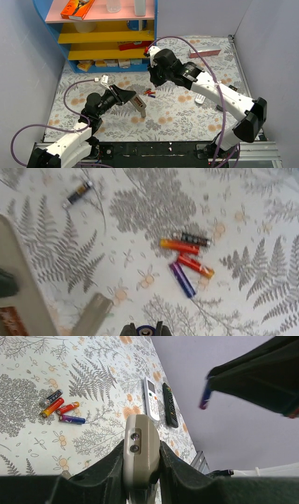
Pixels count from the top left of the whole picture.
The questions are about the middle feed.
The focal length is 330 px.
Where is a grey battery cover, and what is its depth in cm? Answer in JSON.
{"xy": [90, 318], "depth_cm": 37.0}
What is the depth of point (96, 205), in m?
0.371
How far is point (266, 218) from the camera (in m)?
0.358
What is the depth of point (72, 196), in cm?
36.5
